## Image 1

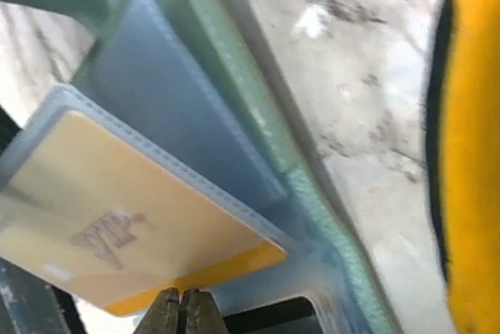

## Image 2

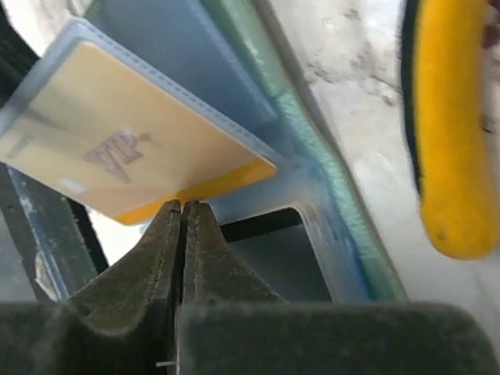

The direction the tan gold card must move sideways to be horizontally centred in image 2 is right.
